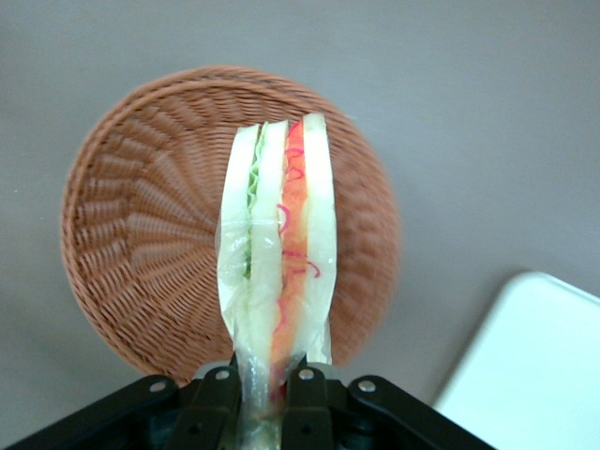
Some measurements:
The distance between the lens and the basket near column 142, row 243 is 35.8 centimeters.
Point column 190, row 155 appears at a camera distance of 34.3 centimeters.
Looking through the camera, point column 159, row 42 is about 33.8 centimeters away.
Going straight from point column 396, row 307 to the basket near column 142, row 243 covers 26.3 centimeters.
Point column 159, row 42 and point column 251, row 400 sit about 34.0 centimeters from each other.
Relative to the camera, point column 251, row 400 sits at a depth of 11.9 centimeters.
